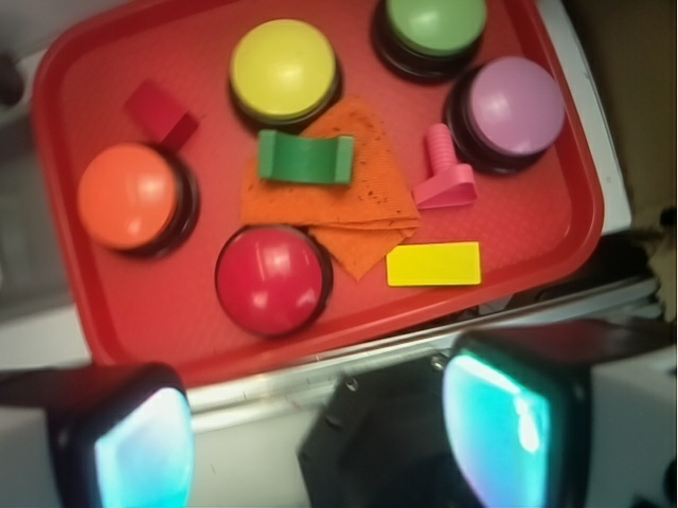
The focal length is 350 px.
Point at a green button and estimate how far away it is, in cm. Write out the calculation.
Location: (434, 26)
Edge pixels: (392, 28), (483, 28)
Apparent span = 483 - 392 = 91 px
Real span: about 6.6 cm
Distance from the camera = focal length * real span / apparent span = 350 * 6.6 / 91 = 25.4 cm
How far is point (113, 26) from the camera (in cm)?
26.9
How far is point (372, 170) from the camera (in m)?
0.244
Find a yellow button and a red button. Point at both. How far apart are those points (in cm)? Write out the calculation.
Yellow button: pixel (283, 66), depth: about 23.5 cm
Red button: pixel (273, 274), depth: about 23.3 cm
Gap across the image: about 14.3 cm
Depth gap = 23.5 - 23.3 = 0.2 cm
Straight-line distance = sqrt(gap across the image^2 + depth gap^2) = sqrt(14.3^2 + 0.2^2) = 14.3 cm
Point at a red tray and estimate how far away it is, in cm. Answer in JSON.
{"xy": [535, 221], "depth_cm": 27.0}
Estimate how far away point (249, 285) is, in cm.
23.4
